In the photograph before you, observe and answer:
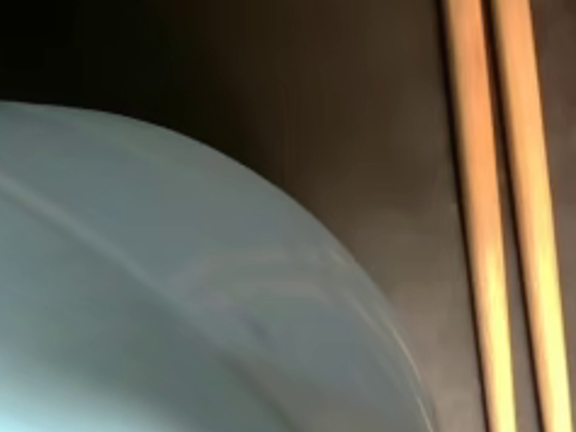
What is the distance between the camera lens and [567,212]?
0.162 m

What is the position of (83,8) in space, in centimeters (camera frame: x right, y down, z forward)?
(-3.6, -3.7, 15.4)

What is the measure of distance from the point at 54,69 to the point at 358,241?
0.064 metres

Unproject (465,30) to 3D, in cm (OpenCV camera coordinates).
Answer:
(3.5, -3.6, 15.3)

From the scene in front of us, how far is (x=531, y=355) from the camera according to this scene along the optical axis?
0.542ft

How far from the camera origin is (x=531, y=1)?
0.157 m

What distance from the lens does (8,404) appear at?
14.3 centimetres

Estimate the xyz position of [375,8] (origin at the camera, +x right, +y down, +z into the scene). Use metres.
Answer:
(0.018, -0.041, 0.156)

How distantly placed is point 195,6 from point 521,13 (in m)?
0.063

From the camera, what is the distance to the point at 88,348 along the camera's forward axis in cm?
13.8

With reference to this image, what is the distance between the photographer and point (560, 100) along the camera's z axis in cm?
16.0

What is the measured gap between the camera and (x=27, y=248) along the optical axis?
0.134 metres

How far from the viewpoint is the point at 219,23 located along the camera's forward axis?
0.155m

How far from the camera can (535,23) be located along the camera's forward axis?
0.158 meters

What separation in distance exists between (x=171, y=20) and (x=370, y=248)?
2.26 inches
